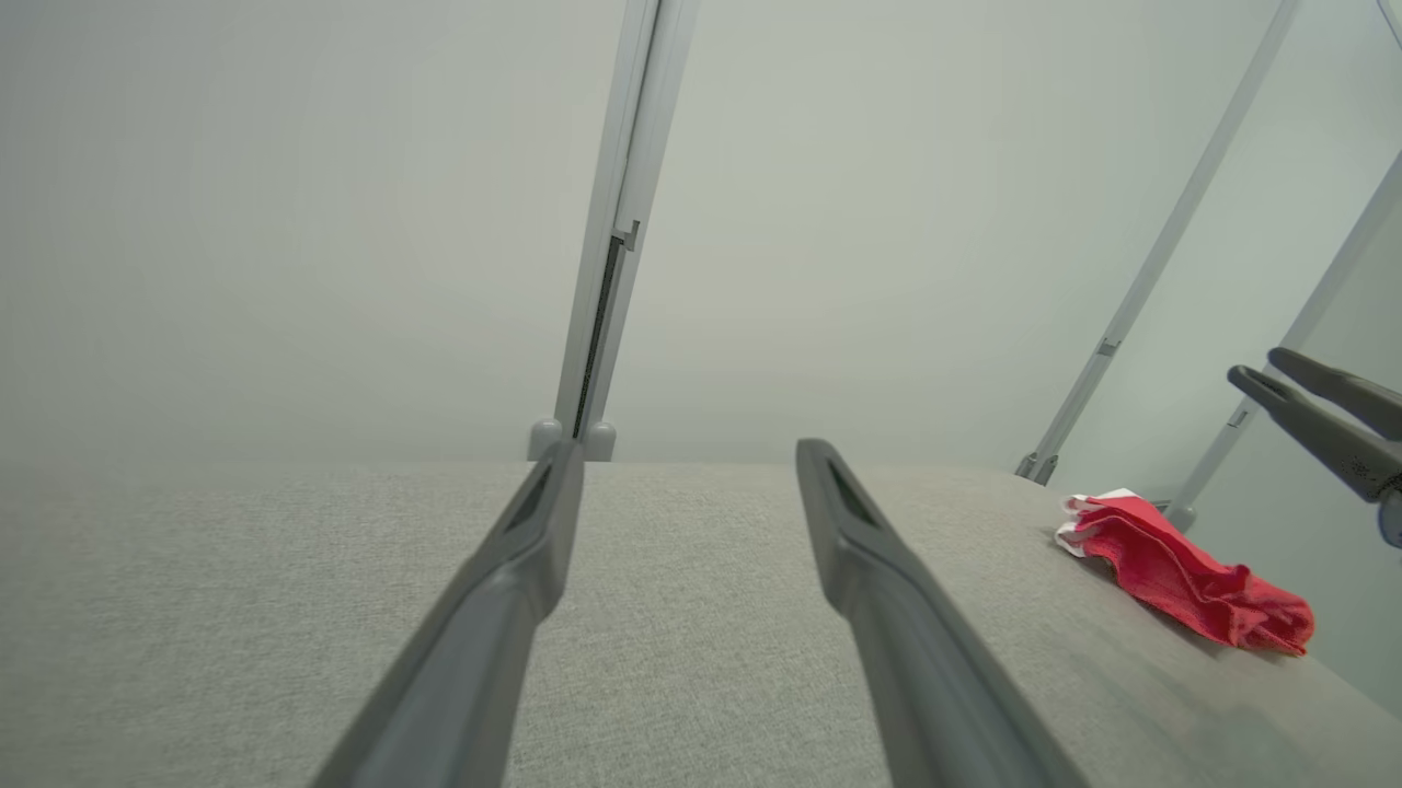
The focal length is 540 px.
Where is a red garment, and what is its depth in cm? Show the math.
Pixel: (1239, 611)
Opposite edges: (1165, 611), (1203, 550)
Apparent span = √((1203 - 1165)² + (611 - 550)²) = 72 px
True span ≈ 5.1 cm
Distance = focal length × true span / apparent span = 540 × 5.1 / 72 = 38.2 cm
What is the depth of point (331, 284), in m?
0.518
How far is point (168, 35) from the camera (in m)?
0.390
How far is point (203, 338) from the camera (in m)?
0.493
